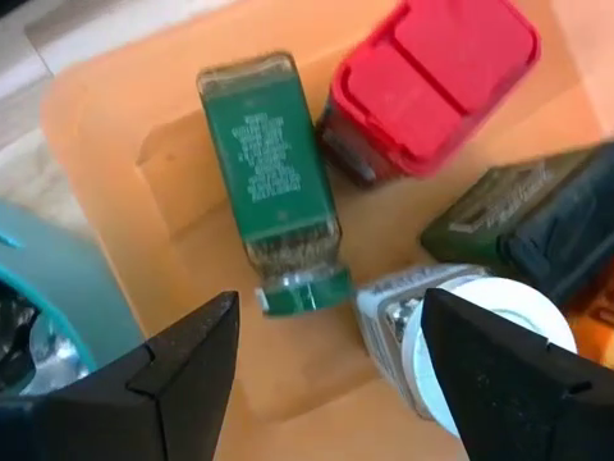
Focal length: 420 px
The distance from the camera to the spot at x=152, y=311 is 8.0 in.
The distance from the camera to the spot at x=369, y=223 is 8.2 in.
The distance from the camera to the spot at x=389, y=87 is 4.9 in.
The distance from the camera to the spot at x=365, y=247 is 8.3 in.
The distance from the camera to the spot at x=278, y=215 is 6.3 in.
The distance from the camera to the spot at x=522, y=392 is 2.7 in.
